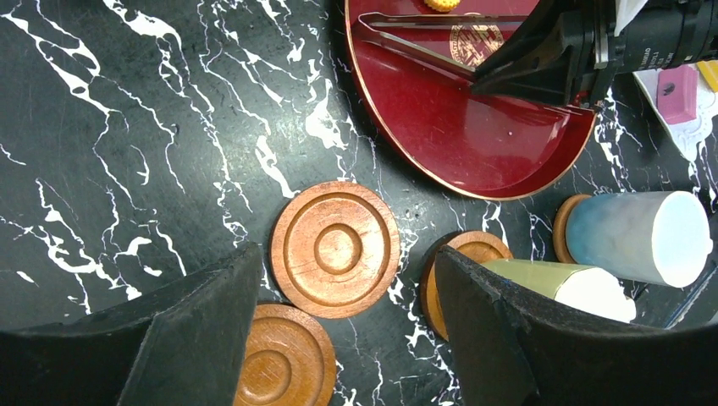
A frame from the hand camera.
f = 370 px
**Estimate depth: the point at (694, 200).**
roughly 0.331 metres

**Which one is closer to the lens, the point at (588, 176) or the point at (263, 334), in this image?**
the point at (263, 334)

**So which is further, the point at (555, 183) or the point at (25, 86)?**
the point at (555, 183)

**the camera and the point at (574, 68) less than 0.4 metres apart? Yes or no?**
yes

**depth of the point at (136, 237)**
roughly 0.246 metres

